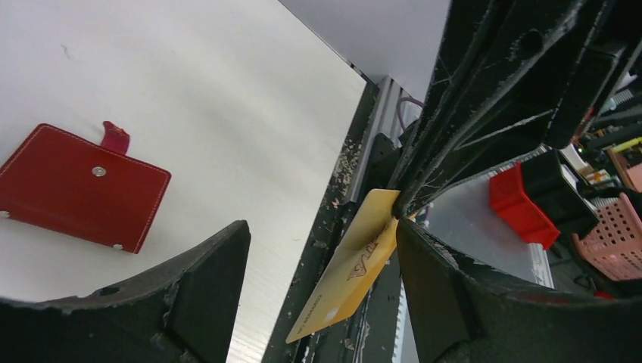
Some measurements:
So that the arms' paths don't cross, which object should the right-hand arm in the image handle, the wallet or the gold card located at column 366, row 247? the gold card
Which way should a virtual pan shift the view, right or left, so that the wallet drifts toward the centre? left
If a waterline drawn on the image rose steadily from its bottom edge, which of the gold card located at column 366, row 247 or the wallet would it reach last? the wallet
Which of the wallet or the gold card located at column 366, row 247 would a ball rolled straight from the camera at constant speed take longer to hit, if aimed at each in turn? the wallet
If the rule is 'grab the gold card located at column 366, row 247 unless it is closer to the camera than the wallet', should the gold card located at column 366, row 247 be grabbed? no
